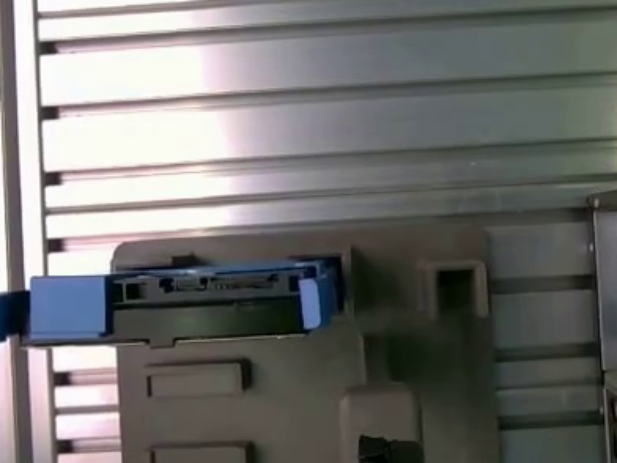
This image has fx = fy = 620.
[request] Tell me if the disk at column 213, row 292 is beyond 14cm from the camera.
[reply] yep
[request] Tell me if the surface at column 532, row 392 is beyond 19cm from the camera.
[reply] yep
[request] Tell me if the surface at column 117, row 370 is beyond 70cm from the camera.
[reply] nope
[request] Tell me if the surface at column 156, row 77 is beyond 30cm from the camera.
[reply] yep
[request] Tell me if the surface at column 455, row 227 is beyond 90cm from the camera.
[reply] nope
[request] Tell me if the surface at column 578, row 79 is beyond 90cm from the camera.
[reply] nope
